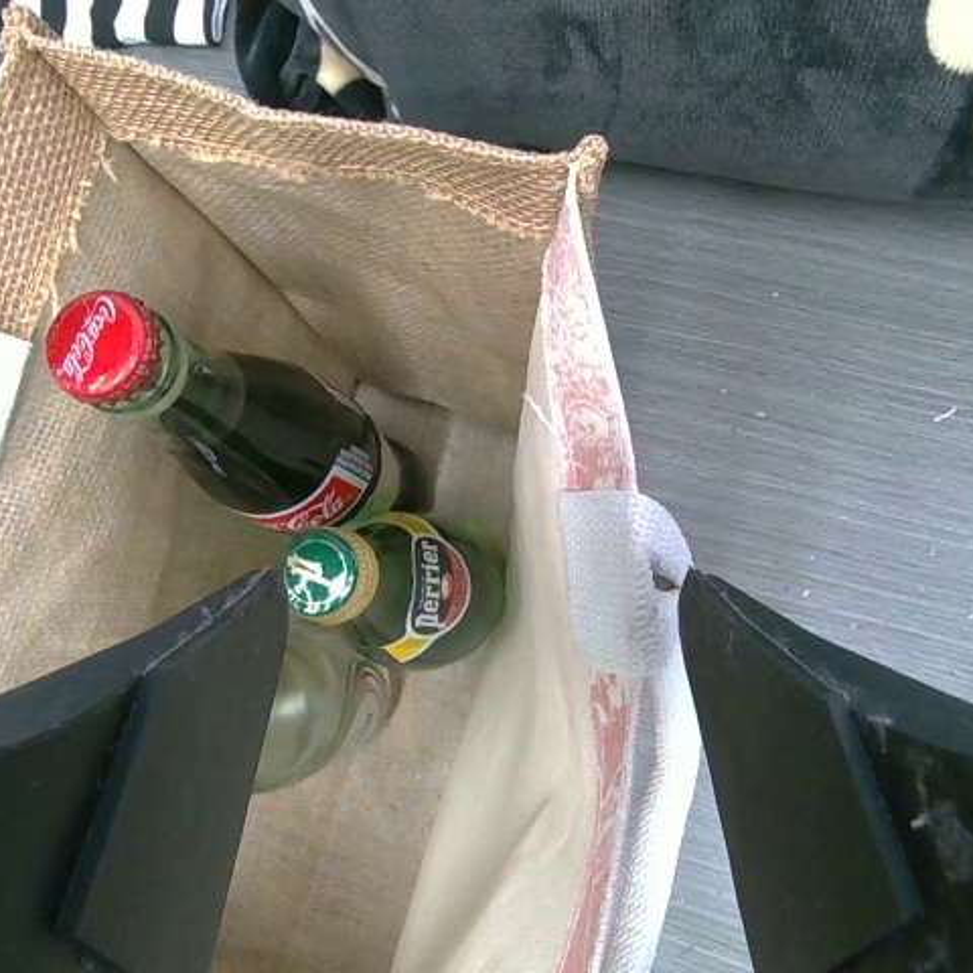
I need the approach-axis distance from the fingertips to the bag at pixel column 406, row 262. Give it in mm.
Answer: Around 137 millimetres
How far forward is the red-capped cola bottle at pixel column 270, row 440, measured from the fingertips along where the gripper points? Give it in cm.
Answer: Around 8.9 centimetres
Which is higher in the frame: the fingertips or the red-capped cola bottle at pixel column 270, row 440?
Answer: The red-capped cola bottle at pixel column 270, row 440
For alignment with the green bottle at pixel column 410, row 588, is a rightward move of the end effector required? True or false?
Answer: False
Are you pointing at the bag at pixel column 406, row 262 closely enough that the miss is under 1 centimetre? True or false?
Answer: False
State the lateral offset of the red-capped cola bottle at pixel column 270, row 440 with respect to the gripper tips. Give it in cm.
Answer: Left: 6.6 centimetres
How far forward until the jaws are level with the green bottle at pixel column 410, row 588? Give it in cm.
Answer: Around 6.6 centimetres
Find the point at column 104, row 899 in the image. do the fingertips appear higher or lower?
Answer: Higher
